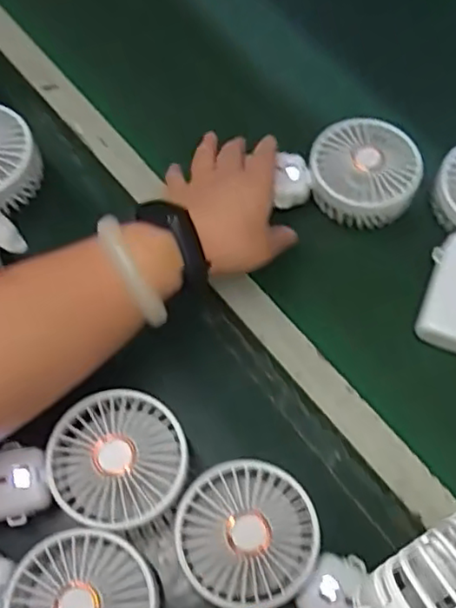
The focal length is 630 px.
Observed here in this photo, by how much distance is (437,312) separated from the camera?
482 mm

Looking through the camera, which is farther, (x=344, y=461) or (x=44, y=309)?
(x=344, y=461)

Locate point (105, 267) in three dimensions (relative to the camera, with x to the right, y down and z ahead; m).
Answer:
(-0.075, -0.020, 0.392)

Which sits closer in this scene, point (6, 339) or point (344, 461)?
point (6, 339)

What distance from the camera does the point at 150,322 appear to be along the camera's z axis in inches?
16.32

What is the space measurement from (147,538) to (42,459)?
3.39 inches

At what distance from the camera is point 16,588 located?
1.157ft

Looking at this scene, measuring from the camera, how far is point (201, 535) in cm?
36.8

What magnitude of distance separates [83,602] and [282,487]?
0.14m

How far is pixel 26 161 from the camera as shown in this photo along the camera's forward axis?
48.1 cm

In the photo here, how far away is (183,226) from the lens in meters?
0.41

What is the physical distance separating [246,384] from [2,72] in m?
0.33

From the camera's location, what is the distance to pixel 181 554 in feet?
1.19

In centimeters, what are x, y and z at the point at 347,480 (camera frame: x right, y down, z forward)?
(8.4, 12.5, 42.6)

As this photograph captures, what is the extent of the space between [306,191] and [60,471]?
29.7 centimetres

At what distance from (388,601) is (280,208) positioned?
13.83 inches

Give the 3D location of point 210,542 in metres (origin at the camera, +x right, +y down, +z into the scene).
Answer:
(-0.010, 0.145, 0.365)

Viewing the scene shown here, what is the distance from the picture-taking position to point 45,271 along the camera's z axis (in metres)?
0.38

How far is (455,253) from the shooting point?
1.648ft

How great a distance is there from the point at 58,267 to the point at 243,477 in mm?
171
